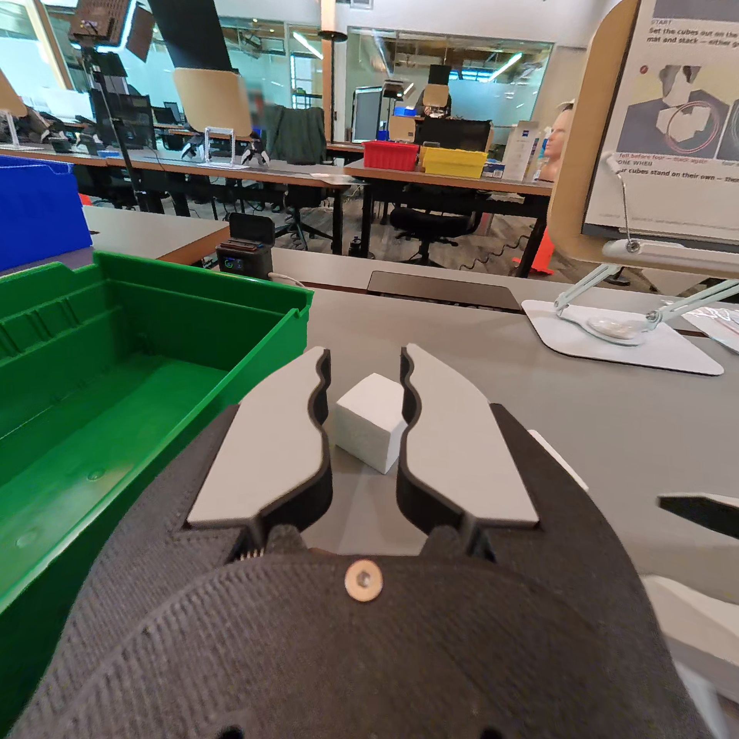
Which of the surface at 346,153 and the open green bin at 120,400 is the camera farther from? Format: JSON
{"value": "surface at 346,153"}
what depth is the blue bin at 36,208 at
[cm] Format: JSON
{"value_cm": 38.1}
How much further away from here is the surface at 563,273 than the surface at 670,7, in cm? Format: JSON
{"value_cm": 269.0}
Is the surface at 109,342 nearer to the camera than the surface at 662,275, or the other way round? Format: JSON
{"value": "surface at 109,342"}
Could you work out the distance between the blue bin at 36,208 and the open green bin at 120,400, in cm? Format: JSON
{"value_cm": 31.3}
camera distance: the surface at 468,686 less than the surface at 517,457? Format: JSON
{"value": true}
Estimate the true distance between the surface at 346,153 and the surface at 109,342. [cm] Format: JSON
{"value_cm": 371.0}
